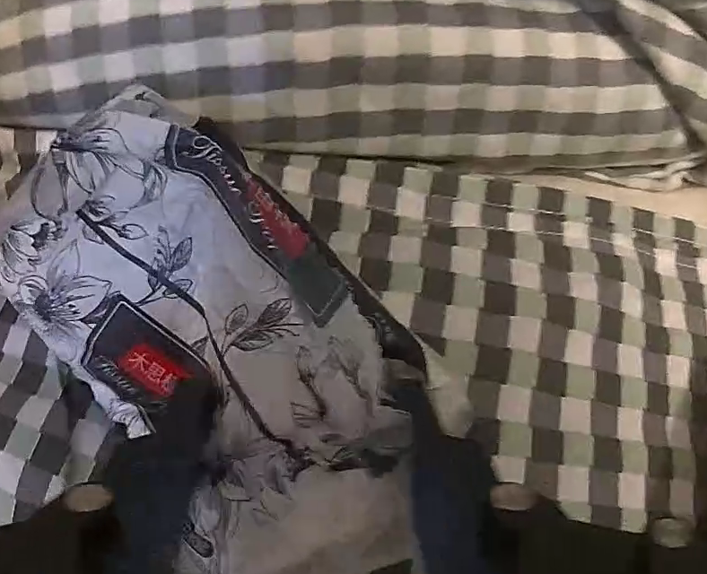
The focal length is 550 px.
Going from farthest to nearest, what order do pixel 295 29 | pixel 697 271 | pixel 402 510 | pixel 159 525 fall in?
pixel 697 271
pixel 295 29
pixel 402 510
pixel 159 525

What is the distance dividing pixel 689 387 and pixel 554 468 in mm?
56

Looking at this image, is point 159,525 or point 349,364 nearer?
point 159,525

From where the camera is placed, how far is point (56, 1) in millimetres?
137

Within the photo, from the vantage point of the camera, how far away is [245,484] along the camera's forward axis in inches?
4.16

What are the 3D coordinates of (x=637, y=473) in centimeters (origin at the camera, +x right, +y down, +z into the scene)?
(8.0, 5.3, 13.4)

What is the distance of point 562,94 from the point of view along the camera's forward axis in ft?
0.527

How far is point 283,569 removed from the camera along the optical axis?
0.105m

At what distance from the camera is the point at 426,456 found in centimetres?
9.4

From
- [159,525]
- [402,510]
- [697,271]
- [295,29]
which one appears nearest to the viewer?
[159,525]

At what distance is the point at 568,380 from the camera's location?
0.483 feet

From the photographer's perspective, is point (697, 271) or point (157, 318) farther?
point (697, 271)

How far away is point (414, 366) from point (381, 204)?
0.064 m

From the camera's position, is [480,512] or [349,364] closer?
[480,512]

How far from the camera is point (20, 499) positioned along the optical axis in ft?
0.384

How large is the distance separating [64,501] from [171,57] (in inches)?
4.97

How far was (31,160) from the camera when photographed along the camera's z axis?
170 millimetres

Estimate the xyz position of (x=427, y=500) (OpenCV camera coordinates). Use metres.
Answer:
(0.013, 0.036, 0.087)

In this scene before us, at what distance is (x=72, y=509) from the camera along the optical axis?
0.072 meters

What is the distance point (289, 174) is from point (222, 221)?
0.185 ft

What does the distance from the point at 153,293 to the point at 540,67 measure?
0.130 metres

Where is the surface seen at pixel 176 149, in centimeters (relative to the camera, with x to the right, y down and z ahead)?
(-4.3, -3.3, 12.7)

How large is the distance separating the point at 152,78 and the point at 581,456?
0.540ft
